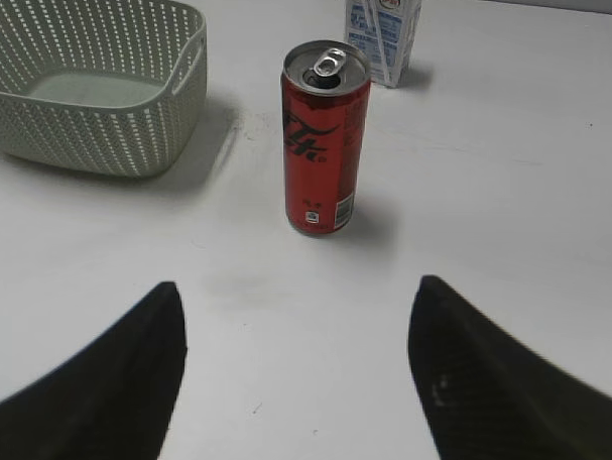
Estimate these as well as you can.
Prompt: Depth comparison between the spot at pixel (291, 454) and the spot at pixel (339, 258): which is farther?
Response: The spot at pixel (339, 258)

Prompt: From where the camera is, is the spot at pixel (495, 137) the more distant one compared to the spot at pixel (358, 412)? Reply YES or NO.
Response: YES

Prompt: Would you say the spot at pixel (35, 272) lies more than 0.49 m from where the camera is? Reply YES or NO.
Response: NO

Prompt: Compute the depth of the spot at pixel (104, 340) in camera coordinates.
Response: Roughly 0.09 m

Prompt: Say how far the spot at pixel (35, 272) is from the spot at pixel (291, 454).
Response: Roughly 0.23 m

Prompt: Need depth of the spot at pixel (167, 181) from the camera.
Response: Roughly 0.43 m

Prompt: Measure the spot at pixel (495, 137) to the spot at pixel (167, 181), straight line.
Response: Roughly 0.30 m

